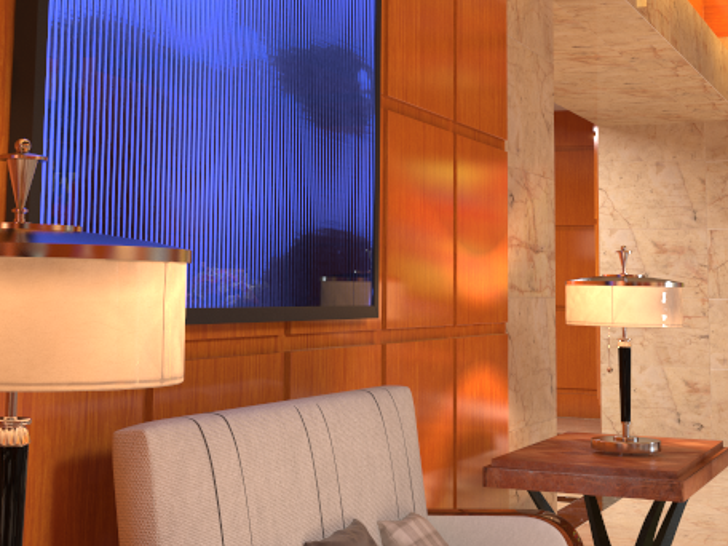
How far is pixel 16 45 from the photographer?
280 centimetres

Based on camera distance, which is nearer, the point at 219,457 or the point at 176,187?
the point at 219,457

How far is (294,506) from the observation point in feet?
11.2

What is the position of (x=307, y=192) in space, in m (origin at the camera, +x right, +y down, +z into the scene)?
(-0.16, -0.23, 4.10)

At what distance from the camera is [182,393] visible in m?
3.52

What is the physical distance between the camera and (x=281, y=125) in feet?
12.9

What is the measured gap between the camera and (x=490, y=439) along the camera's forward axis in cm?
607

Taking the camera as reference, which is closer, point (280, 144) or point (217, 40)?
point (217, 40)

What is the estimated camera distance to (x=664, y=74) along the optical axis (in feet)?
32.3

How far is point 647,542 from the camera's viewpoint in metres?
5.51

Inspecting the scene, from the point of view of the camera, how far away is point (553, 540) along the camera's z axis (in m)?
4.20

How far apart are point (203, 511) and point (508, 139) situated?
381 cm

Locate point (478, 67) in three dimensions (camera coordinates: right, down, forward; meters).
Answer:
(0.48, -0.86, 5.91)

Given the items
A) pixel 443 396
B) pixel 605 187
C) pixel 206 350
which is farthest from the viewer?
pixel 605 187

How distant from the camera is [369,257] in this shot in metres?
4.58

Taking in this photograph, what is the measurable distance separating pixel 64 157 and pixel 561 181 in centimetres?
1183

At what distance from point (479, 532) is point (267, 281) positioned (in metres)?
1.03

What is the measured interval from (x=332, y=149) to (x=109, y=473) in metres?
1.43

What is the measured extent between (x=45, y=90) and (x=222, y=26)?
2.78 ft

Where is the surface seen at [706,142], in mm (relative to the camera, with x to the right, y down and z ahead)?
(3011, -1154, 12617)

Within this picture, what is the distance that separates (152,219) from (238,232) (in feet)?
1.49

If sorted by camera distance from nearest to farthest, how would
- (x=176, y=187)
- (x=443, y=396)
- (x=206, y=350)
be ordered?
(x=176, y=187) → (x=206, y=350) → (x=443, y=396)

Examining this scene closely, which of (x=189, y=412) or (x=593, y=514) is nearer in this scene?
(x=189, y=412)
